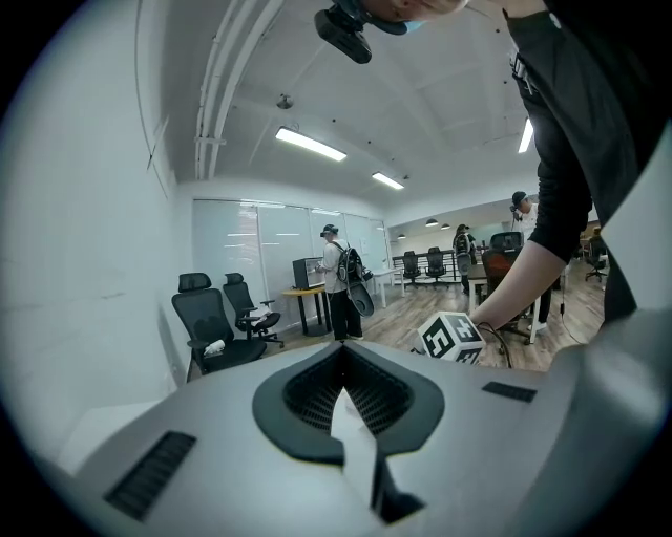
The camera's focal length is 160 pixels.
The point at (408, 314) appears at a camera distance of 272 centimetres.
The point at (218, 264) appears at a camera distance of 203 centimetres.
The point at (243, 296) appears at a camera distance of 207 centimetres.
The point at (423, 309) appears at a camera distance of 276 centimetres.
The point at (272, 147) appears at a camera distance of 237 centimetres.
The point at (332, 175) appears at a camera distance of 367 centimetres.
